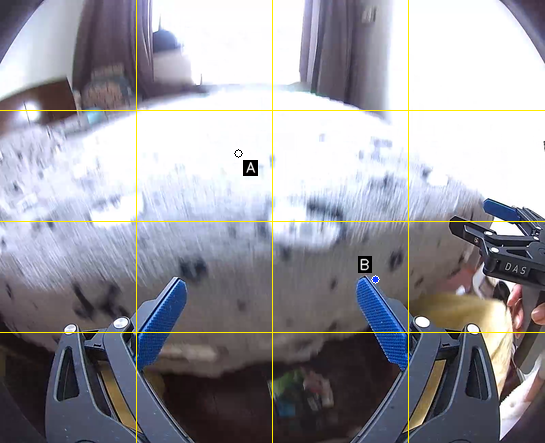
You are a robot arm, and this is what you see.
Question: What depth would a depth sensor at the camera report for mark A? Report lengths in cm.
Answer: Seen from the camera, mark A lies at a depth of 39.7 centimetres.

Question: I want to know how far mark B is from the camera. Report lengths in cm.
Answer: The z-distance from the camera to mark B is 23.8 centimetres.

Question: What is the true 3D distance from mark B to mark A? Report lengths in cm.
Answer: Measured in 3D, the distance from mark B to mark A is 32.9 centimetres.

